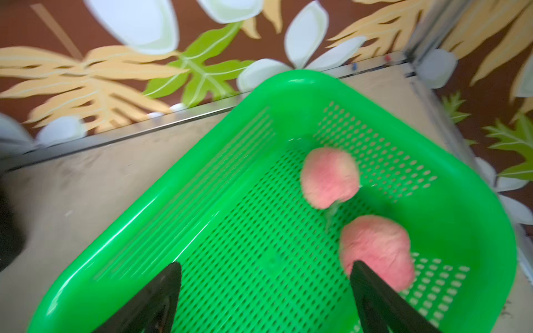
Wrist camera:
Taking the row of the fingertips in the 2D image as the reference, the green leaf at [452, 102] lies above it.
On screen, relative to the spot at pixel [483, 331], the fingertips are higher.
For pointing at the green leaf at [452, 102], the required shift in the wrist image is up.
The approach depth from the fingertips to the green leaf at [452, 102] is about 287 millimetres.
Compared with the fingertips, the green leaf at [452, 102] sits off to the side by 332 millimetres right.
